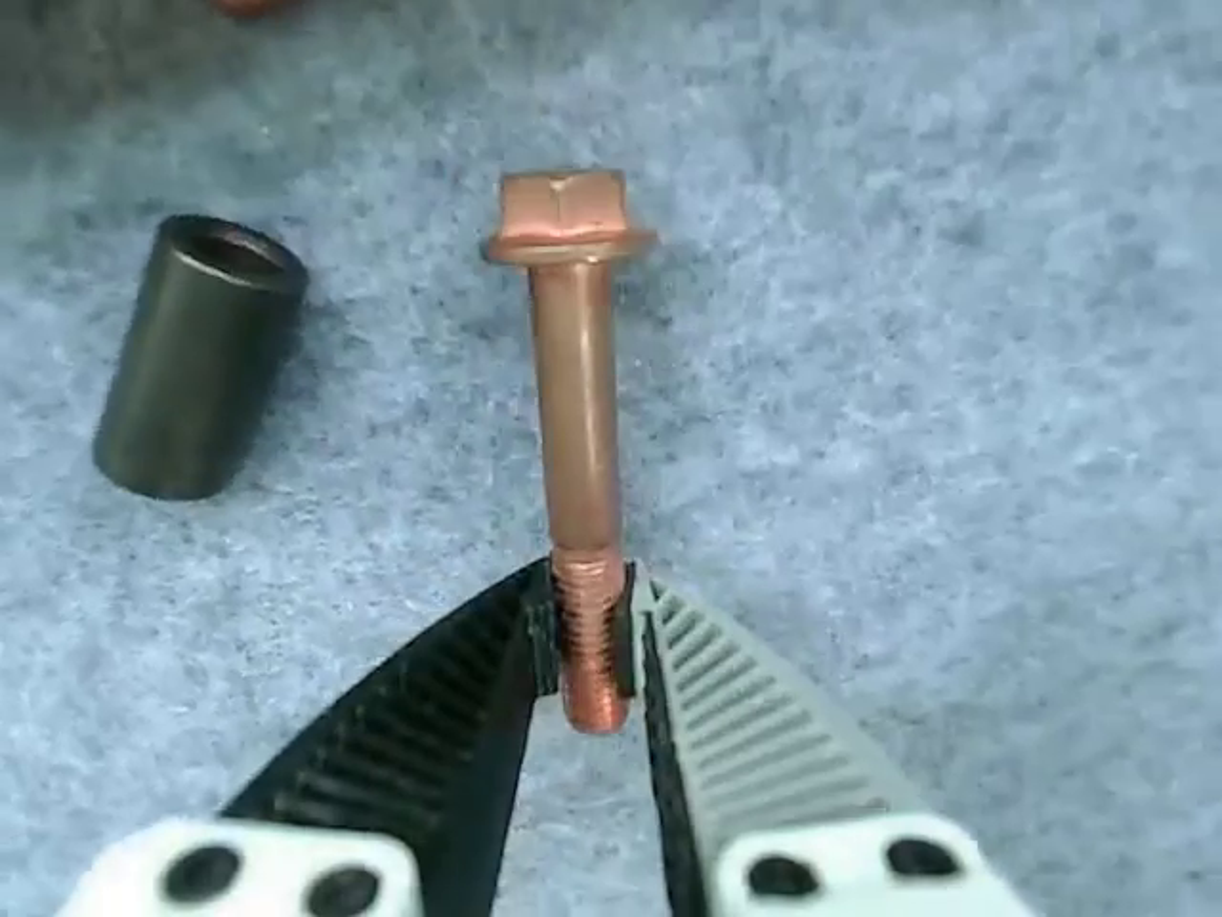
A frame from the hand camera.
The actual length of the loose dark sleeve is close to 3.7 cm.
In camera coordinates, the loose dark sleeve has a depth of 10.4 cm.
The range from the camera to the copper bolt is 10.3 cm.
